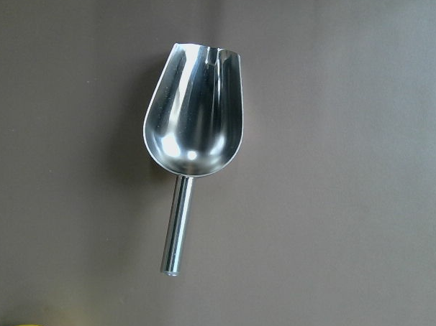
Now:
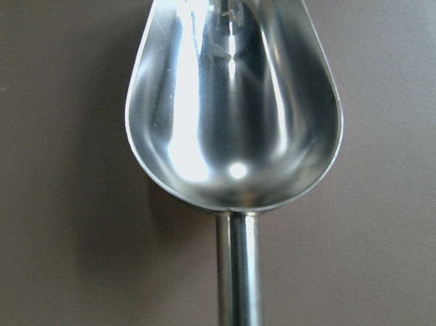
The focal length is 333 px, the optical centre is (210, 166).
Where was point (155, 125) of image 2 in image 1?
[158, 126]
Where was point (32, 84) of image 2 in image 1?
[103, 82]
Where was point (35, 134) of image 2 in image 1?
[101, 109]
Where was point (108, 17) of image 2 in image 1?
[148, 52]
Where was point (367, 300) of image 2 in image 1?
[244, 225]
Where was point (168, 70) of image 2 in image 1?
[169, 98]
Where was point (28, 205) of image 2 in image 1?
[93, 144]
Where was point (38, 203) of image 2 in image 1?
[98, 144]
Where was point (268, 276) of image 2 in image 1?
[200, 203]
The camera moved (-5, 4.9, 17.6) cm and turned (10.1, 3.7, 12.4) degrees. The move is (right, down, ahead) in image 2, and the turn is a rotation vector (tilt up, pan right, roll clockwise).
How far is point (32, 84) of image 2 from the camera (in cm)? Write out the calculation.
Same point in image 1: (103, 82)
Lens distortion: small
With the camera's turn undone = (103, 82) rotated by (-10.1, -3.7, -12.4) degrees = (72, 168)
Parallax in y = 168 - 84 = 84 px
Pixels from centre = 168 - 166 = 2 px
Depth = (focal length × move down - pixels from centre × move ahead) / parallax = (333 × 4.9 - 2 × 17.6) / 84 = (1631.7 - 35.2) / 84 = 1596.5 / 84 = 19.0 cm
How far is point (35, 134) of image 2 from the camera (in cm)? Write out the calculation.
Same point in image 1: (101, 109)
Lens distortion: small
With the camera's turn undone = (101, 109) rotated by (-10.1, -3.7, -12.4) degrees = (74, 195)
Parallax in y = 195 - 134 = 61 px
Pixels from centre = 195 - 166 = 29 px
Depth = (focal length × move down - pixels from centre × move ahead) / parallax = (333 × 4.9 - 29 × 17.6) / 61 = (1631.7 - 510.4) / 61 = 1121.3 / 61 = 18.4 cm
